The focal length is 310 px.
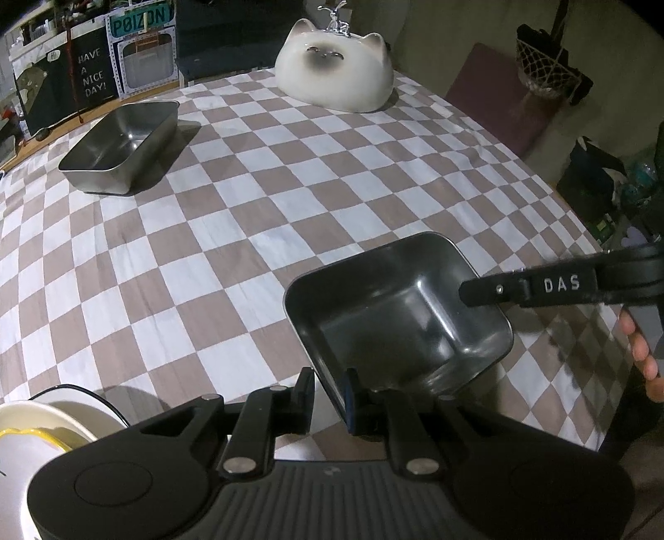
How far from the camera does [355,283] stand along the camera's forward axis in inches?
7.83

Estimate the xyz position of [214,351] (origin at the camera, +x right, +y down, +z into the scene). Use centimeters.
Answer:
(-7.7, 3.2, 19.2)

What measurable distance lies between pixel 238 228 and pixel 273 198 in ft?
0.152

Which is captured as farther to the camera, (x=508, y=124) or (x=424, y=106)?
(x=508, y=124)

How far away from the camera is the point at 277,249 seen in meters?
0.238

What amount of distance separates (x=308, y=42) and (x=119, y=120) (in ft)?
0.848

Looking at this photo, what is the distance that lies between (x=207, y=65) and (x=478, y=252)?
5.319 feet

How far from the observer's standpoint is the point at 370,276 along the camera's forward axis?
20.2 cm

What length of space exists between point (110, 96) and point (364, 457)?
2026mm

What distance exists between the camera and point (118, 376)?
170 millimetres

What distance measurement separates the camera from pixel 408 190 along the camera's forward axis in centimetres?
29.7

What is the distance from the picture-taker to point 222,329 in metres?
0.200

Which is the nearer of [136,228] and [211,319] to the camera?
[211,319]

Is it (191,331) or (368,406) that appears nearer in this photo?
(368,406)

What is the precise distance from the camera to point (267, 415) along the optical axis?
0.270ft

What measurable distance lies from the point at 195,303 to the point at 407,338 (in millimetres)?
150

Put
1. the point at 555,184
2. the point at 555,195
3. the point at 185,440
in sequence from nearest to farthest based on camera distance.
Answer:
1. the point at 185,440
2. the point at 555,195
3. the point at 555,184

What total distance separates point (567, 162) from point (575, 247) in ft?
5.862

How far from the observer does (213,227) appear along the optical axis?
9.40 inches

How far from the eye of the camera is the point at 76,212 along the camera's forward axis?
0.740 ft

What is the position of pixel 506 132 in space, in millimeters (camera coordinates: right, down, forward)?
(1144, -1116, 1577)

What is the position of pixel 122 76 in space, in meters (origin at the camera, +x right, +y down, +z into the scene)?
(-1.142, -1.235, 1.052)

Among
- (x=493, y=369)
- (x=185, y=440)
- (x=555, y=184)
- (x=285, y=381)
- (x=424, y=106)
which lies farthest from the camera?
(x=555, y=184)
